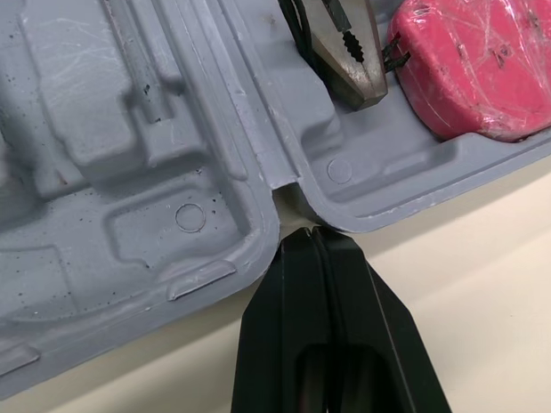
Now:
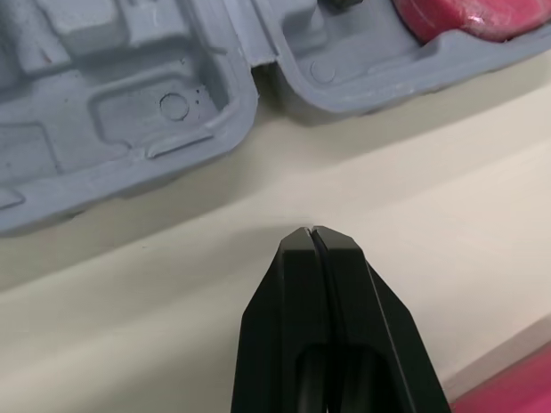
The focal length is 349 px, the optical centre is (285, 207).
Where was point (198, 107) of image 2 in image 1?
[215, 217]
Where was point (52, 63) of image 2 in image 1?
[68, 184]
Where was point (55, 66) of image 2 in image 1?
[70, 186]
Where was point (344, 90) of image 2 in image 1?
[365, 207]
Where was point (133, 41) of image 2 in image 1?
[150, 161]
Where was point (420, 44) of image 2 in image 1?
[436, 141]
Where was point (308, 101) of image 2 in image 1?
[330, 223]
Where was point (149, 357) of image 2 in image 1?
out of view
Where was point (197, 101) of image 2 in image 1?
[213, 211]
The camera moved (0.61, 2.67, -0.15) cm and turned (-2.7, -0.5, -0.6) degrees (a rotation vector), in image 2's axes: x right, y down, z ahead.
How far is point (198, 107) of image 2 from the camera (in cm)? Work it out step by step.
Match in image 1: (215, 217)
Lens distortion: small
Without the rotation = (215, 217) rotated by (2.7, 0.5, 0.6) degrees = (218, 200)
Disparity in y = 200 - 107 = 93 px
Pixels from centre = 200 - 207 = -7 px
Depth = (focal length × move down - pixels from centre × move ahead) / disparity = (349 × 2.67 - (-7) × (-0.15)) / 93 = (931.83 - 1.05) / 93 = 930.78 / 93 = 10.0 cm
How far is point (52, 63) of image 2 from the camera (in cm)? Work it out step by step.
Match in image 1: (68, 184)
Lens distortion: small
Without the rotation = (68, 184) rotated by (2.7, 0.5, 0.6) degrees = (72, 165)
Disparity in y = 165 - 63 = 102 px
Pixels from centre = 165 - 207 = -42 px
Depth = (focal length × move down - pixels from centre × move ahead) / disparity = (349 × 2.67 - (-42) × (-0.15)) / 102 = (931.83 - 6.3) / 102 = 925.53 / 102 = 9.1 cm
